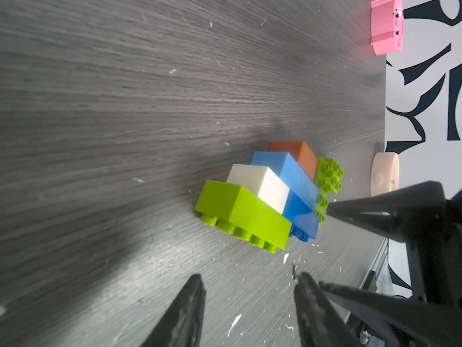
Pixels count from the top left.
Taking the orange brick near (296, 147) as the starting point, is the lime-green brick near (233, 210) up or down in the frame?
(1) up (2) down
2
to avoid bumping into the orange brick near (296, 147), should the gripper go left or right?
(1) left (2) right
1
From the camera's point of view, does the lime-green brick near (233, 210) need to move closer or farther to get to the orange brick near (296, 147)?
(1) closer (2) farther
2
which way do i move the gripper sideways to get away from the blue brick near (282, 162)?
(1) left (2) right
1
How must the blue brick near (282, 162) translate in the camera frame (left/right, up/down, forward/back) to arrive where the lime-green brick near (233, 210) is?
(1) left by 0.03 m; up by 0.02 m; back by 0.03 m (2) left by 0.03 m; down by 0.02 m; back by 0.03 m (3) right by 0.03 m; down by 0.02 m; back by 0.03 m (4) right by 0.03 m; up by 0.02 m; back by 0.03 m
2
